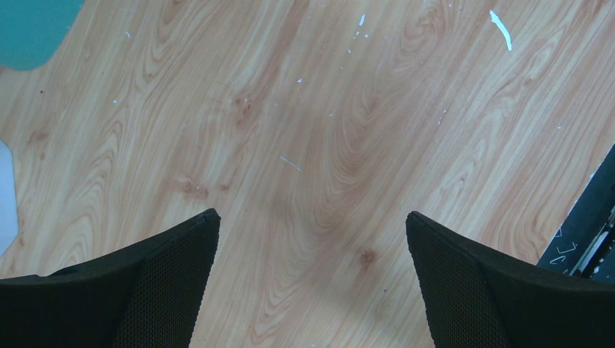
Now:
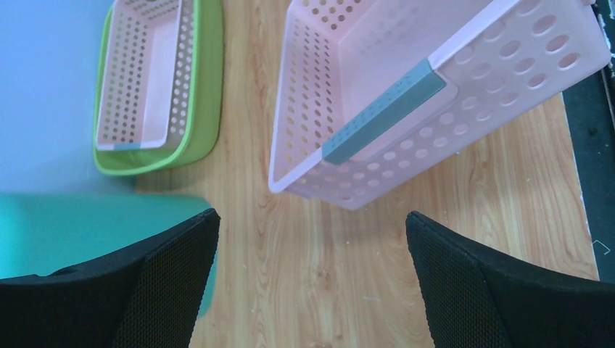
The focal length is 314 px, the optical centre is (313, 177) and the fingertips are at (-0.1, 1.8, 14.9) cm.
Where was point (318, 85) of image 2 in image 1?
out of view
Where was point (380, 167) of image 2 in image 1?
out of view
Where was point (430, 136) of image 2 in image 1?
out of view
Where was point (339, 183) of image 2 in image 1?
out of view
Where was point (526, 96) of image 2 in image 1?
out of view
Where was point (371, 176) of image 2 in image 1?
out of view
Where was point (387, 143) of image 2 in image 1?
out of view
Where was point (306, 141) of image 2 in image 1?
out of view
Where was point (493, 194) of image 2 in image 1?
[511, 122]
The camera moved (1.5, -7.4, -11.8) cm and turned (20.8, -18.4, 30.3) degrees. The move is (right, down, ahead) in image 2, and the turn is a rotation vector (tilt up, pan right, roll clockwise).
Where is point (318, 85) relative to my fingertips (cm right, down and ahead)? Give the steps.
In image 1: out of view, so can't triangulate
Depth ≈ 33.5 cm
Right of the camera = (x − centre x) × depth / focal length = (318 − 313) × 33.5 / 314 = 0.5 cm
Down from the camera = (y − centre y) × depth / focal length = (85 − 177) × 33.5 / 314 = -9.8 cm
From the fingertips = (right, down, depth) − fingertips = (0.5, -9.8, 33.5) − (-0.1, 1.8, 14.9) = (0.6, -11.6, 18.6) cm
Would closing now pinch that exact spot? no
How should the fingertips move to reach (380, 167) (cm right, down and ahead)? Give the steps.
In image 1: out of view, so can't triangulate
Depth ≈ 21.5 cm
Right of the camera = (x − centre x) × depth / focal length = (380 − 313) × 21.5 / 314 = 4.6 cm
Down from the camera = (y − centre y) × depth / focal length = (167 − 177) × 21.5 / 314 = -0.7 cm
From the fingertips = (right, down, depth) − fingertips = (4.6, -0.7, 21.5) − (-0.1, 1.8, 14.9) = (4.7, -2.5, 6.6) cm
Would closing now pinch that exact spot? no
